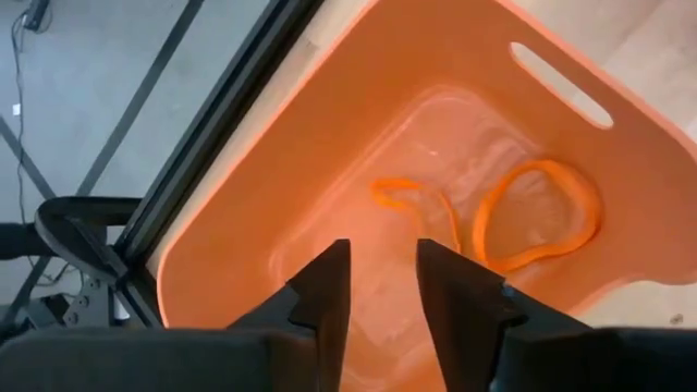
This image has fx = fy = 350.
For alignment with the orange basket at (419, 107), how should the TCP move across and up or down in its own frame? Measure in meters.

0.029 m to the right, then 0.036 m up

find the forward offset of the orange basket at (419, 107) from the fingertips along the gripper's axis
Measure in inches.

4.6 in

